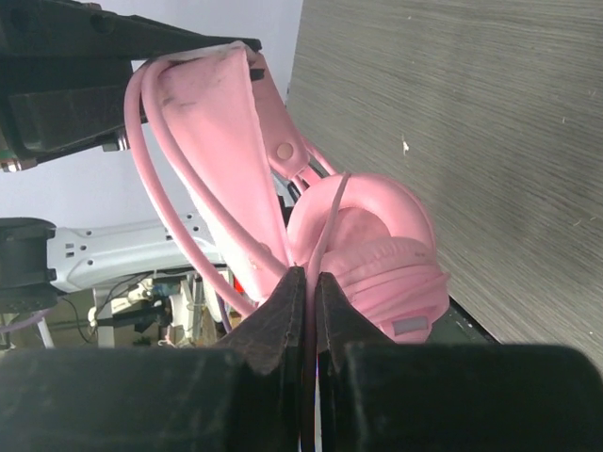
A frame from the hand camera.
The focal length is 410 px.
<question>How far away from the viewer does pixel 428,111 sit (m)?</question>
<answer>Estimated at 0.387 m.</answer>
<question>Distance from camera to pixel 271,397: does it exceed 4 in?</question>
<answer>nope</answer>
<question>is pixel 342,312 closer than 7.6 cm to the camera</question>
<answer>nope</answer>
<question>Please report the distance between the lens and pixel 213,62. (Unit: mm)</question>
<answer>Roughly 196 mm.</answer>
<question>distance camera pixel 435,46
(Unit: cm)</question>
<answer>Roughly 37.3 cm.</answer>
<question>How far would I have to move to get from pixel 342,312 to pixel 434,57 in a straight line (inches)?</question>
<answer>roughly 13.7 in</answer>
